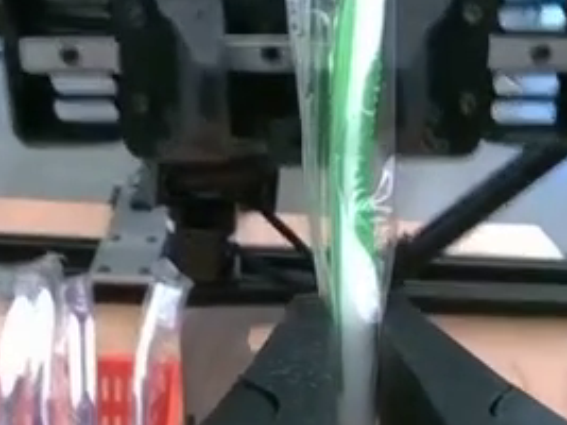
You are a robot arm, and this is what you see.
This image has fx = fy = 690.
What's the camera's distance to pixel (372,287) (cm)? Its depth is about 10.5 centimetres.
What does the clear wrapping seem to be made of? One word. Plastic
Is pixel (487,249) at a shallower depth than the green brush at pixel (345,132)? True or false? False
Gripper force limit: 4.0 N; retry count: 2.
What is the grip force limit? 4.0 N
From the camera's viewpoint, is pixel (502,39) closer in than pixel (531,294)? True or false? True
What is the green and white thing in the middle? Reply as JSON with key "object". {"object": "wrapped toothbrush"}
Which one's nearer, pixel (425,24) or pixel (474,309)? Closer: pixel (425,24)
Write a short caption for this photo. Gripper holding a wrapped green toothbrush
